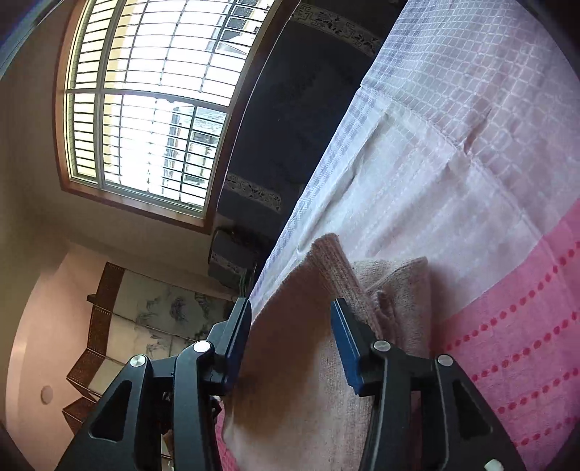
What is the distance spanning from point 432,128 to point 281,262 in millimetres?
320

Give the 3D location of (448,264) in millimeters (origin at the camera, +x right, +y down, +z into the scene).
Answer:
(84, 9, 96)

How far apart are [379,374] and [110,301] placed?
8.031ft

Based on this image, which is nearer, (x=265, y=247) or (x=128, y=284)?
(x=265, y=247)

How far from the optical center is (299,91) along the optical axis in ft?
2.604

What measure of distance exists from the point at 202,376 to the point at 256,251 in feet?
4.890

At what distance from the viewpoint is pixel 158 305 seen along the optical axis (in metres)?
1.833

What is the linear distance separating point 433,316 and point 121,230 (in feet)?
7.523

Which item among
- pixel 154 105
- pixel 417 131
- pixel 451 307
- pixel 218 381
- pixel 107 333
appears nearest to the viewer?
pixel 218 381

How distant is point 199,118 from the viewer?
1.283 meters

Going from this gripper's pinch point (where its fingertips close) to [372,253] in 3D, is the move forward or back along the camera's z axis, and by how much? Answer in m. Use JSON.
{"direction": "forward", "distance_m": 0.032}

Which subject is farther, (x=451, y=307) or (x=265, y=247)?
(x=265, y=247)

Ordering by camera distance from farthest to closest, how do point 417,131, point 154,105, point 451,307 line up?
point 154,105
point 417,131
point 451,307

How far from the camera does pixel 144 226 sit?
166.5 cm

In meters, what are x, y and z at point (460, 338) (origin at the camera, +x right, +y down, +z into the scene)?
(0.081, 0.043, 0.075)

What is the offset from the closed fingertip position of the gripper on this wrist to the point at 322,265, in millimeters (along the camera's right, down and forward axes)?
(18, -26, -3)

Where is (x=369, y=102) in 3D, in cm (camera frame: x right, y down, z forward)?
(9.9, -17.8, 22.2)

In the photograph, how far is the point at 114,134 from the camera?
124.1 cm

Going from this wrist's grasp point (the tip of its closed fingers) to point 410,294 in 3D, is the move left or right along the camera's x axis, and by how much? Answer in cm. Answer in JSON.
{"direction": "right", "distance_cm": 5.9}

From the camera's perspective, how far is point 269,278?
438 millimetres

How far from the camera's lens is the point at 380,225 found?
16.2 cm

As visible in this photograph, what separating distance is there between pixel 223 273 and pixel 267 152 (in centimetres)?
111.3

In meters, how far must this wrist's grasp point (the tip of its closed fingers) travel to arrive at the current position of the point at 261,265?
1.184

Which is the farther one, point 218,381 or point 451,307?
point 451,307

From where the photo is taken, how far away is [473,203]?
85mm

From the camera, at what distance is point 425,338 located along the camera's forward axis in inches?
3.37

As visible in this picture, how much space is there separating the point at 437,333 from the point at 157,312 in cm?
224.3
